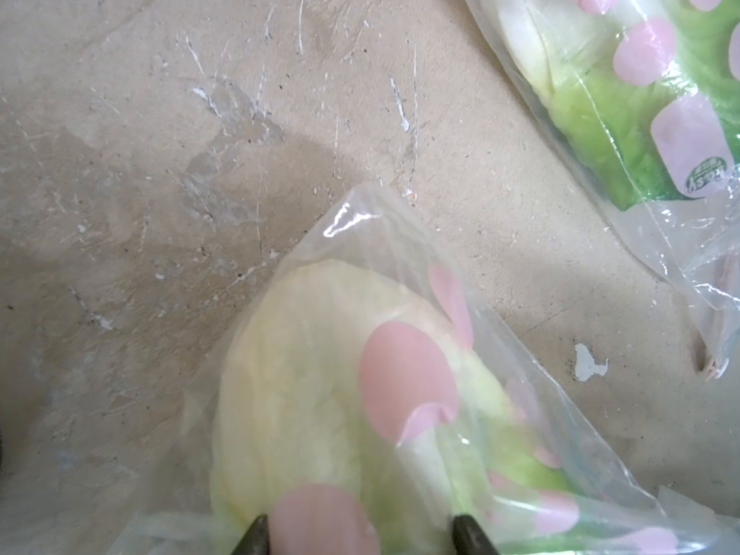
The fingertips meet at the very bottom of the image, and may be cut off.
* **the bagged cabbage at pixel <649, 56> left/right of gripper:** right
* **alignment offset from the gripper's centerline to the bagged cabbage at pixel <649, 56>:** right 129 mm, then up 105 mm
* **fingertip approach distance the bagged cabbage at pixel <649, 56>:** 150 mm
